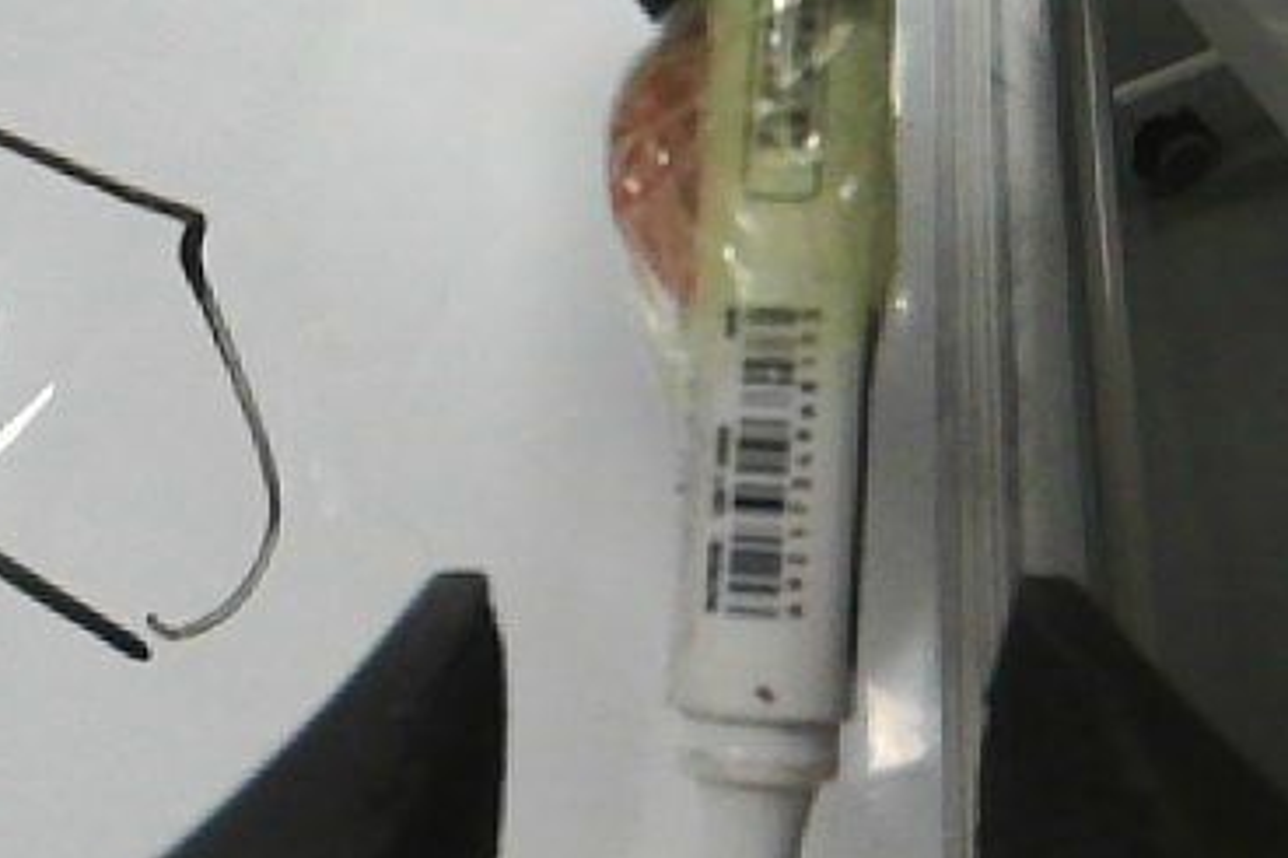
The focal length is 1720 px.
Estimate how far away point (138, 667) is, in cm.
22.9
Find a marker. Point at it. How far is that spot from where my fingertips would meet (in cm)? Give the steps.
Where the fingertips would meet: at (741, 697), depth ≈ 11.6 cm
Marker: at (796, 117), depth ≈ 11.8 cm
Forward = object depth − fingertip depth = 11.8 − 11.6 = 0.2 cm
Right of the fingertips ≈ 0.4 cm
Down from the fingertips ≈ -3.9 cm
Total distance = √(forward² + right² + down²) = √(0.2² + 0.4² + (-3.9)²) = 3.9 cm
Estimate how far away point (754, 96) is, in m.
0.12
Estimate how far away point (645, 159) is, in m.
0.12
